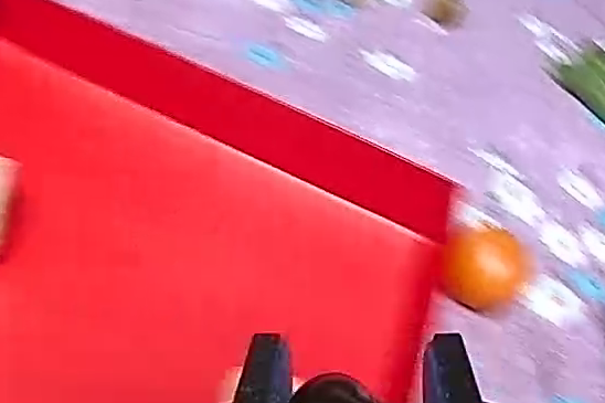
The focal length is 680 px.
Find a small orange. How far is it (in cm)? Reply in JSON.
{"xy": [485, 262], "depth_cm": 25.9}
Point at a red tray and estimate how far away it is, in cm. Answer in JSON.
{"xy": [184, 212], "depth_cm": 25.5}
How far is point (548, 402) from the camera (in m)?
0.246
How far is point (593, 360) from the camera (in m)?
0.269
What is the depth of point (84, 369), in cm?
19.2
